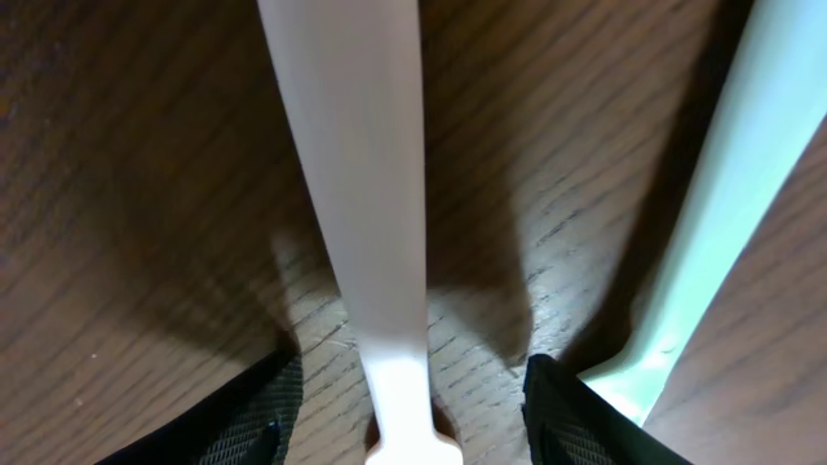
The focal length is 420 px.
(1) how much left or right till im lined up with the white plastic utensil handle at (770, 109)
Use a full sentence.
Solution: Seen from the wrist camera, the white plastic utensil handle at (770, 109) is offset from the fingertips by 5.9cm right.
